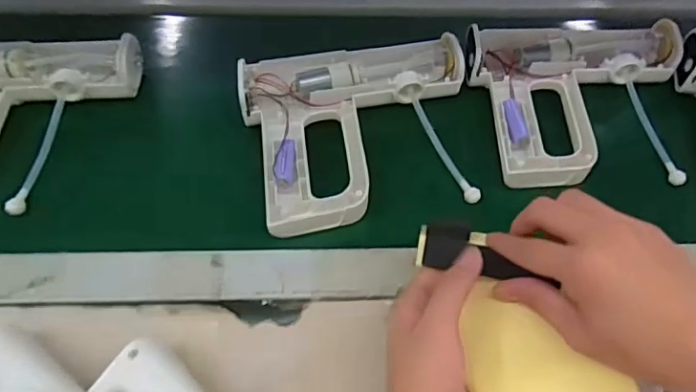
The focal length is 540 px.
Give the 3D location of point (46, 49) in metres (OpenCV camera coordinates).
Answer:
(-0.303, -0.148, 0.551)

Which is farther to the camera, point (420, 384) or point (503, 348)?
point (503, 348)

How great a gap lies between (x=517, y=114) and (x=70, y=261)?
1.343 ft

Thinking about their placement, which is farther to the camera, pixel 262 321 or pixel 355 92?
pixel 355 92

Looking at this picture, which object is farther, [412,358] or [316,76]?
[316,76]

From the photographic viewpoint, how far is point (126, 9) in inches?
26.27

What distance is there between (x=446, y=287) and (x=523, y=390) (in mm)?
85

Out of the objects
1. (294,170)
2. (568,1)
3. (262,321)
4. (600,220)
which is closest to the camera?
(600,220)

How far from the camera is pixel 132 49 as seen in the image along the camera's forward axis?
20.79 inches

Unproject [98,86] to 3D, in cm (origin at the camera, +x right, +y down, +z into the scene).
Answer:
(-23.8, -10.5, 52.4)

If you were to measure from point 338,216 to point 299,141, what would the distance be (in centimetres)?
7.7

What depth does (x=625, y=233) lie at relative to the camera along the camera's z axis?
0.29 meters

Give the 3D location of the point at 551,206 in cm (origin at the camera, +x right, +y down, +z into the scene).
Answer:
(12.3, 0.7, 32.1)

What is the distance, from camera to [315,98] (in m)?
0.52

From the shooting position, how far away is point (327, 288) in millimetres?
431

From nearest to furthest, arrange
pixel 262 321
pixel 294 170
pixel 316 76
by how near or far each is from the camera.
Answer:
pixel 262 321 → pixel 294 170 → pixel 316 76

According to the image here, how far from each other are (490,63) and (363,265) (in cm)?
25.9

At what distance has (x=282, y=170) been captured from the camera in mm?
457

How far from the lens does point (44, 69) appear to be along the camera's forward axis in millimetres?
552

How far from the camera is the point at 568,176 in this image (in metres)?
0.47

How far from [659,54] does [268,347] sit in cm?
47.5

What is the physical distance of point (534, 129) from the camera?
1.589 ft

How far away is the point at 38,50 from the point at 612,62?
0.57 m
